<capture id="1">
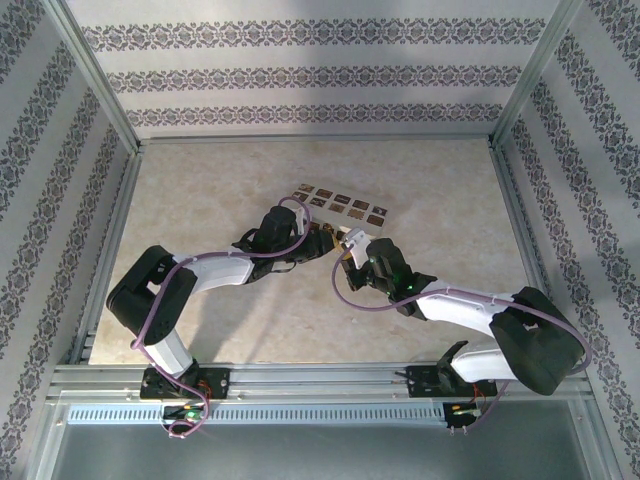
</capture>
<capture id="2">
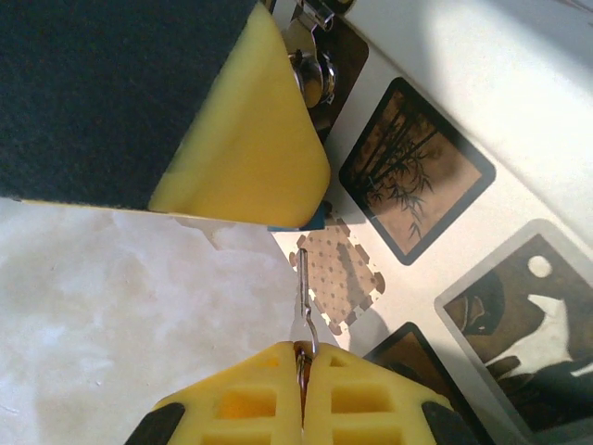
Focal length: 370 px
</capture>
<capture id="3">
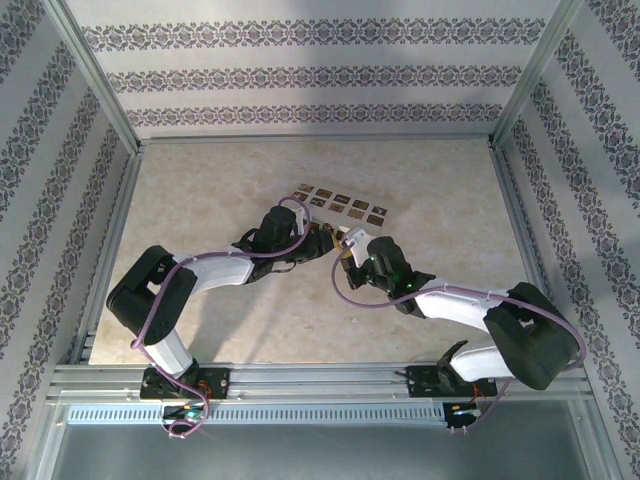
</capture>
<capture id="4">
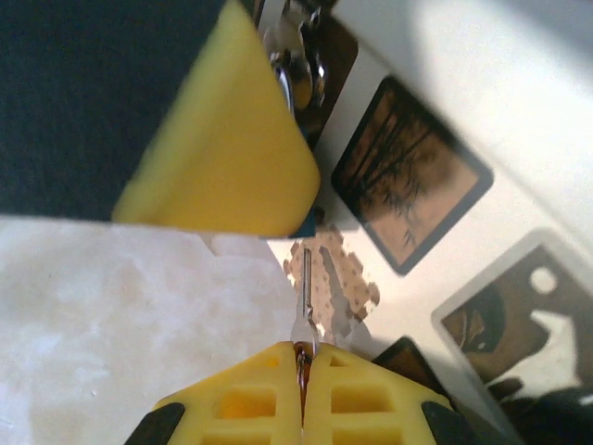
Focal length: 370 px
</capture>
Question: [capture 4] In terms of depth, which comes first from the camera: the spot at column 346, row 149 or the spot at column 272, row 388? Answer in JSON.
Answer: {"estimate": "spot at column 272, row 388"}

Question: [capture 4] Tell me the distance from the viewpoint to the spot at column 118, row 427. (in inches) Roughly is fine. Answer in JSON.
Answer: {"estimate_in": 6}

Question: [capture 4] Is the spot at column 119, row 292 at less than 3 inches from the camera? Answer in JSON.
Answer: {"estimate": false}

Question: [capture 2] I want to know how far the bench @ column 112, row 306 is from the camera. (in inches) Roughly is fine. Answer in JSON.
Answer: {"estimate_in": 7}

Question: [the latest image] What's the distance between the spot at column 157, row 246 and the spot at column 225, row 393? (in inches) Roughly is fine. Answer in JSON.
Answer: {"estimate_in": 6}

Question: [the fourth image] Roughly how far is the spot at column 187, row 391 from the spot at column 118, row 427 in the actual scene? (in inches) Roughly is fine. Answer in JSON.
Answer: {"estimate_in": 5}

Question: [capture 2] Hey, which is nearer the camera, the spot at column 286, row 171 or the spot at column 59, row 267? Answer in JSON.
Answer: {"estimate": "spot at column 286, row 171"}

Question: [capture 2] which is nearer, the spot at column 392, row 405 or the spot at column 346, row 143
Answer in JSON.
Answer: {"estimate": "spot at column 392, row 405"}

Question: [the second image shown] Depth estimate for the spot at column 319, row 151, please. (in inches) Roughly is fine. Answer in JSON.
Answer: {"estimate_in": 3}

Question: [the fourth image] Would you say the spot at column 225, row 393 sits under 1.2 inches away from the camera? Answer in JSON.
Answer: {"estimate": false}

